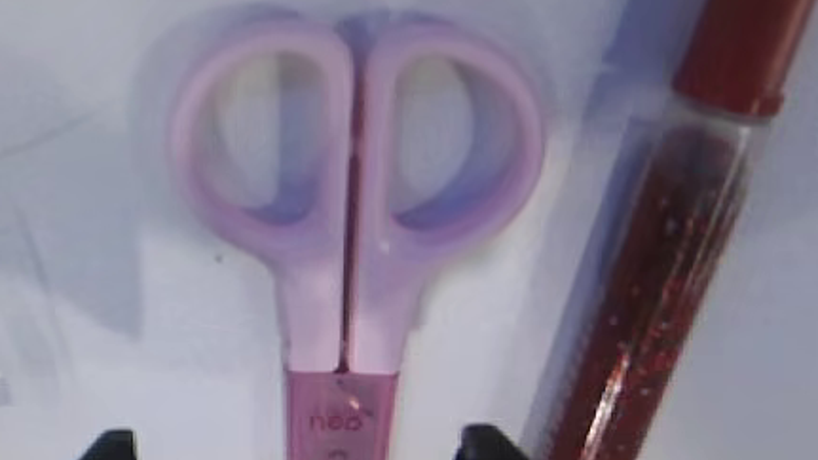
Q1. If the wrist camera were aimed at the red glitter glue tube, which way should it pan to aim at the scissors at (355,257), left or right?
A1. left

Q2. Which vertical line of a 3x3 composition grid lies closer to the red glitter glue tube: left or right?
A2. right

